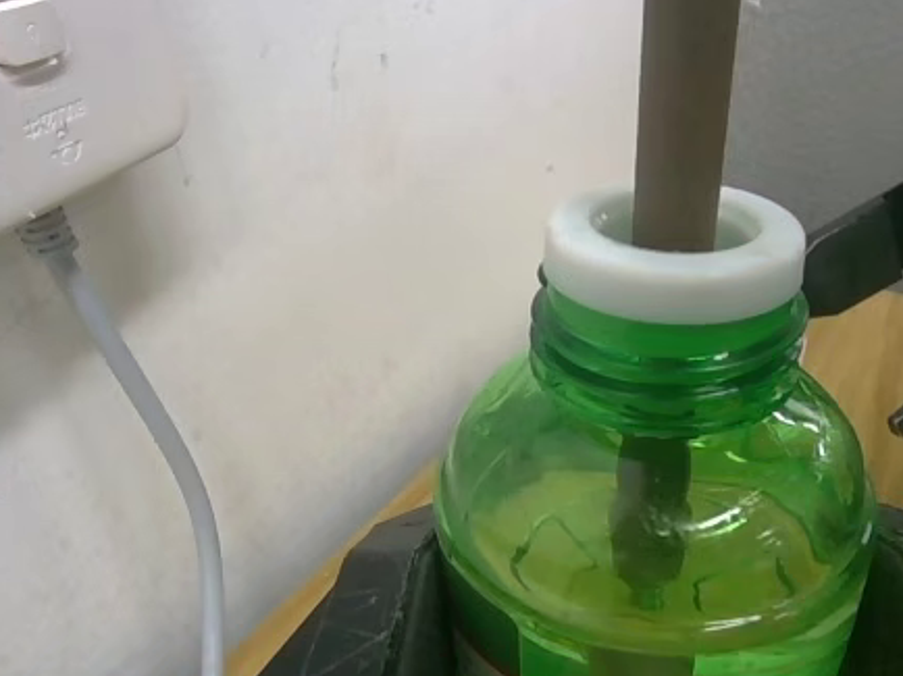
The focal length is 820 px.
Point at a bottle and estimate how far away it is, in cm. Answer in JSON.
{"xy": [652, 504], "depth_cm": 7.2}
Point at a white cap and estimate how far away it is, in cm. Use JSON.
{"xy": [621, 279], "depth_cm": 6.4}
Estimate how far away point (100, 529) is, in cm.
26.5
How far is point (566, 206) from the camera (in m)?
0.073
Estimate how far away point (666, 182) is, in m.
0.066
